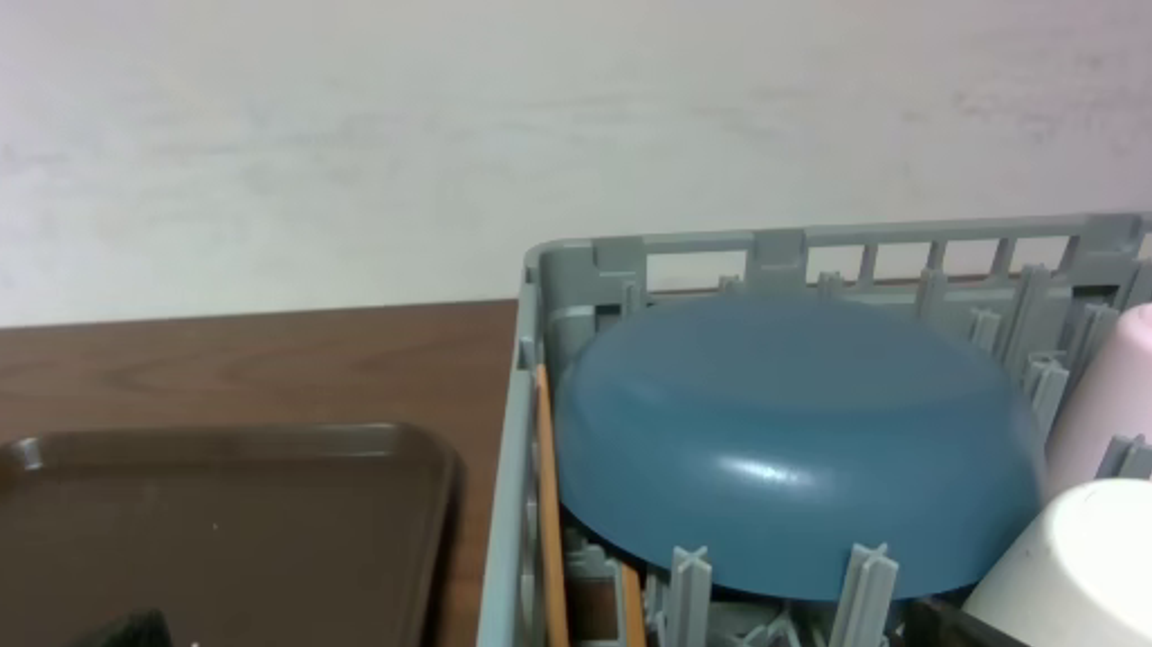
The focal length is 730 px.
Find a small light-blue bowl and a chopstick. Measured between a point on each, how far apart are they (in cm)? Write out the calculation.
Small light-blue bowl: at (789, 430), depth ~ 24.1 cm
Chopstick: at (555, 585), depth ~ 25.0 cm
Gap in the image plane ~ 9.4 cm
Depth gap = 25.0 - 24.1 = 0.9 cm
Total distance = sqrt(gap in the image plane**2 + depth gap**2) = sqrt(9.4**2 + 0.9**2) = 9.4 cm
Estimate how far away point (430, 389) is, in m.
0.501
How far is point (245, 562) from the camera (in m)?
0.357
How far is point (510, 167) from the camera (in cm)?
56.8
